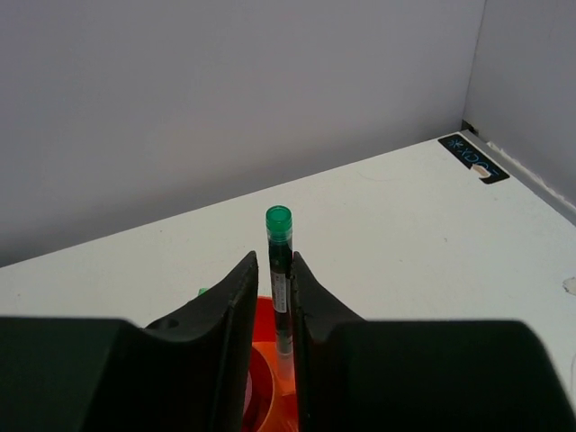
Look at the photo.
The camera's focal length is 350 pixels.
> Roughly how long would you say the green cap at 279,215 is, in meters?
Looks like 0.013 m.
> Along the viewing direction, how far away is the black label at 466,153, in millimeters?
I'd say 476 mm.
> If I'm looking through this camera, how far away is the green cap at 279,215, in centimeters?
12.5 cm.
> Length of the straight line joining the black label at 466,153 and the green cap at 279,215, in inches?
It comes to 17.2 in.
